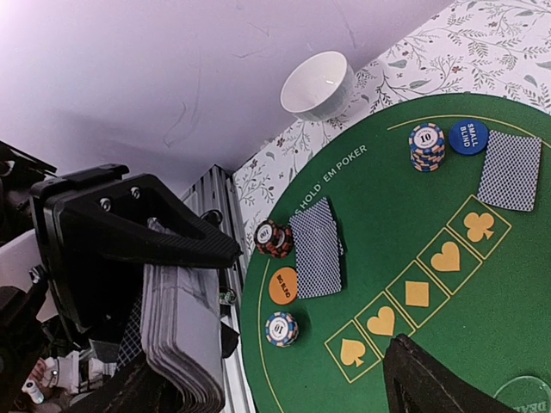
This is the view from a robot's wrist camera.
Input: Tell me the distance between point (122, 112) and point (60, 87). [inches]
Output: 5.2in
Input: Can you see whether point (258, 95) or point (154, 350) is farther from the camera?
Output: point (258, 95)
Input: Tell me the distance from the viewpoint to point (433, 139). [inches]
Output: 10.9in
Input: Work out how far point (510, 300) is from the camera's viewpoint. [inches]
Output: 7.5in
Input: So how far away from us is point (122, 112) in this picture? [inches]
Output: 18.4in
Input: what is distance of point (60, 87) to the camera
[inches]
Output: 15.3in
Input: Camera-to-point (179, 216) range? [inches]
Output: 5.1in
